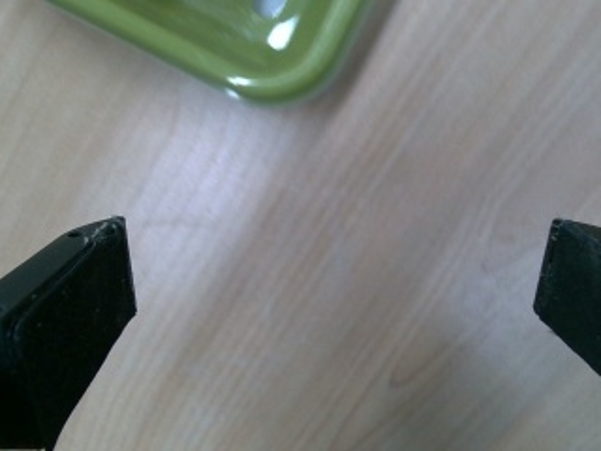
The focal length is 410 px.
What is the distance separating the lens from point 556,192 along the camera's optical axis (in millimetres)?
142

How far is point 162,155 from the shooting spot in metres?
0.15

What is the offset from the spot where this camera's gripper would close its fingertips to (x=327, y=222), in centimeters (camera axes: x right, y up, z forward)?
(0.3, 0.3, 4.1)

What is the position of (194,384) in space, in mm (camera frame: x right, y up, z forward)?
(-45, -68, 173)

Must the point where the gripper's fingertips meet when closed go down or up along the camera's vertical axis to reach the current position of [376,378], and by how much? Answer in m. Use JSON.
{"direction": "down", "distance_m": 0.060}

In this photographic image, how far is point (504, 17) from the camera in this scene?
0.13 meters

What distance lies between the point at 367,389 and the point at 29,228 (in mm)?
153

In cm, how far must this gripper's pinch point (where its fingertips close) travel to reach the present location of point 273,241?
4.8

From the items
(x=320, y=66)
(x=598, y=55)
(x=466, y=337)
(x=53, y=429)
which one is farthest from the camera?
(x=466, y=337)

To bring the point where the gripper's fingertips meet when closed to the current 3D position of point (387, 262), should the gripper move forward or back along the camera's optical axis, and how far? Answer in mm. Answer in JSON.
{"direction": "forward", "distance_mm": 42}

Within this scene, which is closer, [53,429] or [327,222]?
[53,429]

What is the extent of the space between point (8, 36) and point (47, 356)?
0.469 ft

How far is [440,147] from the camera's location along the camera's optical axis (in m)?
0.14

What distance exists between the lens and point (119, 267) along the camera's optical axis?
0.09 metres

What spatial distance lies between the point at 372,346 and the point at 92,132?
13.6cm

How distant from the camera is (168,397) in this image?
17.5 centimetres

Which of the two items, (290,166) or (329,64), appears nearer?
(329,64)

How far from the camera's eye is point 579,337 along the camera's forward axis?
0.267 ft

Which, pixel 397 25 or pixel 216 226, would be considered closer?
pixel 397 25

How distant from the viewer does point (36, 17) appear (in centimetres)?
14.6

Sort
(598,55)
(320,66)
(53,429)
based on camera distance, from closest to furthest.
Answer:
(53,429), (320,66), (598,55)

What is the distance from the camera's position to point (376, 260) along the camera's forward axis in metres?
0.15

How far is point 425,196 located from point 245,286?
76mm

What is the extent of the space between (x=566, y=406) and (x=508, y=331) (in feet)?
0.13

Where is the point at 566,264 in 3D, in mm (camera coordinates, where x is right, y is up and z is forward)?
(54, -8, 83)

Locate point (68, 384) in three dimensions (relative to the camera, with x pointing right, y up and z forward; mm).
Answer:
(-39, -27, 68)

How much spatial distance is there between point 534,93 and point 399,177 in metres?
0.05
